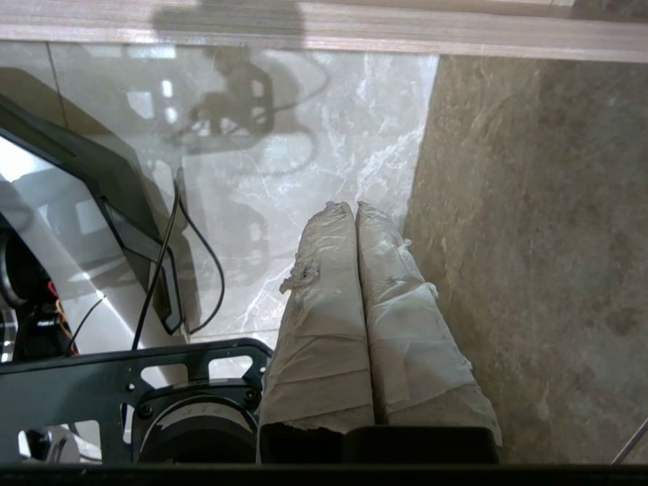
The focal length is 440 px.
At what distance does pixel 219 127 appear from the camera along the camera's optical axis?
65.9 cm

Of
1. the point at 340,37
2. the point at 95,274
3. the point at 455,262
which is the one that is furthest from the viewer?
the point at 455,262

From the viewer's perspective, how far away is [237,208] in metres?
0.755

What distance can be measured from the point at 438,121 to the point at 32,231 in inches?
22.47

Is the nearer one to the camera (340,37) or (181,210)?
(340,37)

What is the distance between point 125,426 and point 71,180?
0.890ft

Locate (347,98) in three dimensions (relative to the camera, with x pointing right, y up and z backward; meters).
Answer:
(0.035, 0.221, -0.667)

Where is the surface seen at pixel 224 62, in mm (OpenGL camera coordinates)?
(-137, 248, -595)

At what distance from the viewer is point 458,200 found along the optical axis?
0.657 meters

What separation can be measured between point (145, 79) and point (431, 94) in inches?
16.85

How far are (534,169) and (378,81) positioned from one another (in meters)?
0.276

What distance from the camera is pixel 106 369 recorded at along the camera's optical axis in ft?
1.016

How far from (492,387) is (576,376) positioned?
169 mm

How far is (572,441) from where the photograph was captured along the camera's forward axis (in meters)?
0.475

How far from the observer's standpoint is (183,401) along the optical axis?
299mm

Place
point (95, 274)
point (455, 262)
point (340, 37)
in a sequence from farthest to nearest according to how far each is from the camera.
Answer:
point (455, 262) > point (95, 274) > point (340, 37)

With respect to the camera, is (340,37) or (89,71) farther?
(89,71)

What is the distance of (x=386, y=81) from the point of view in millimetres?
660

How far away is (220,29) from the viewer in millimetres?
200

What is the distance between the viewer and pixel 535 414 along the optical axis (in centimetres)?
53.0

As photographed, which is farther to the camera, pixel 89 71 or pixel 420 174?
pixel 420 174

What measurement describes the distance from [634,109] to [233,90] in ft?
1.583

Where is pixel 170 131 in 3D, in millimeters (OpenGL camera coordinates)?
(-231, 167, -649)
